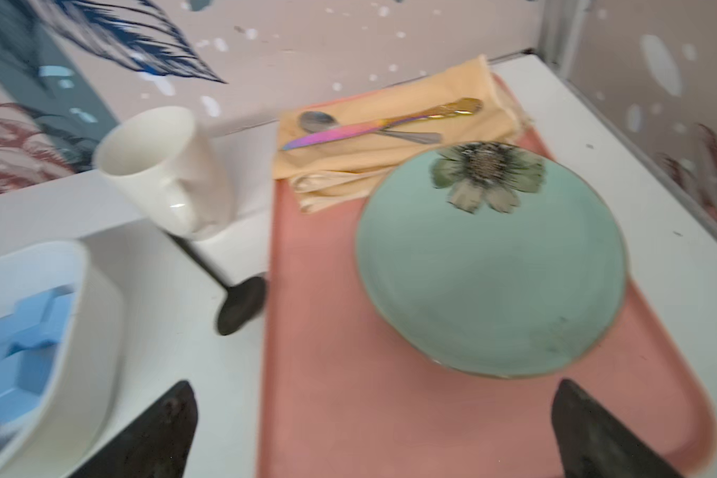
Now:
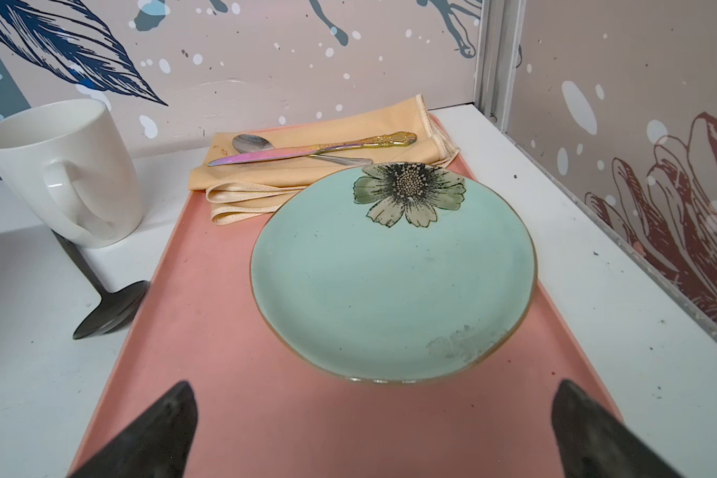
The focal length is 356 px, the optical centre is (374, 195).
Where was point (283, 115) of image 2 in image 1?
[337, 81]
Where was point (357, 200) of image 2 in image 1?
[435, 184]
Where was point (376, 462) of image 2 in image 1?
[496, 436]
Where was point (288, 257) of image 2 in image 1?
[385, 250]
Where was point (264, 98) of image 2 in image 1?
[318, 66]
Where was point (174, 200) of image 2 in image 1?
[258, 187]
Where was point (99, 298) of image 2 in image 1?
[224, 292]
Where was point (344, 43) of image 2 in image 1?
[399, 0]
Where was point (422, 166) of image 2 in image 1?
[498, 146]
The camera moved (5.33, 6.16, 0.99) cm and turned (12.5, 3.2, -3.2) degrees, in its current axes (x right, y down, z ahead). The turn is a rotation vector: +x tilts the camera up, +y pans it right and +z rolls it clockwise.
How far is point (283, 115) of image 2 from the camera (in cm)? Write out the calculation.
Match in image 1: (337, 81)
Lens distortion: small, but non-square pixels can throw off triangulation
Depth by eye: about 48.4 cm
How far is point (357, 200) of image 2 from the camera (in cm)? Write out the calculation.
Match in image 1: (435, 184)
Lens distortion: small
Without the rotation = (435, 184) rotated by (-12.5, -3.2, 3.2) degrees = (414, 265)
Disparity in y = 265 - 200 = 65 px
Pixels from centre = 265 - 195 = 70 px
Depth = (focal length * move down - pixels from centre * move ahead) / disparity = (356 * 6.16 - 70 * 0.99) / 65 = (2192.96 - 69.3) / 65 = 2123.66 / 65 = 32.7 cm
